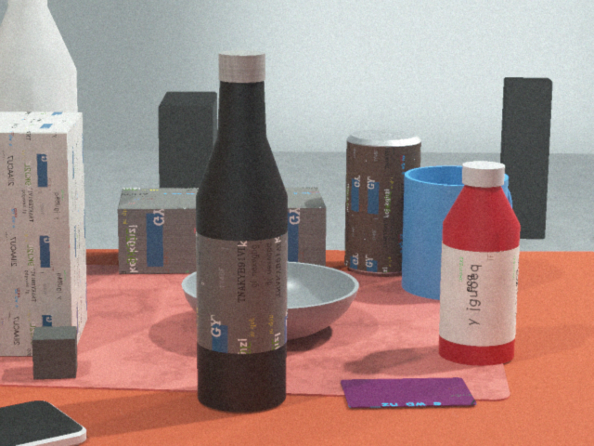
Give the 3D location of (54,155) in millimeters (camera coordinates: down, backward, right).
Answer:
(-47, -1004, -171)

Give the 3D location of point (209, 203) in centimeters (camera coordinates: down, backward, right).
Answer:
(-1.2, -90.9, -5.6)

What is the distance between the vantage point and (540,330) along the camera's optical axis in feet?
3.667

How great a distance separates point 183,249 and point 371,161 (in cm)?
18.4

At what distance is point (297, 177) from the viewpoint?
5.206 metres

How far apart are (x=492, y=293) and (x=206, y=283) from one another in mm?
219

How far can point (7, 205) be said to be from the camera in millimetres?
1011

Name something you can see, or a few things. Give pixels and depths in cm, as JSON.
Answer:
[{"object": "block", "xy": [55, 352], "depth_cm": 98.7}]

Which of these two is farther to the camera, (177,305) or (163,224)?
(163,224)

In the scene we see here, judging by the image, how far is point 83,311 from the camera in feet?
3.606

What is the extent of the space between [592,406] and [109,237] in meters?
3.414

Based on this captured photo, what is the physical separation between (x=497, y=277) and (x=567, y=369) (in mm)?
85

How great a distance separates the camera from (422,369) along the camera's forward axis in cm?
101.9

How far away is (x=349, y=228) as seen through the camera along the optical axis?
1.267 metres

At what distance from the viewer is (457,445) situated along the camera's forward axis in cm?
88.4

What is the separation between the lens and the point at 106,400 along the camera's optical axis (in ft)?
3.133

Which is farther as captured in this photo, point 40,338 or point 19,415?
point 40,338

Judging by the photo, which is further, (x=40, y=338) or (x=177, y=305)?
(x=177, y=305)
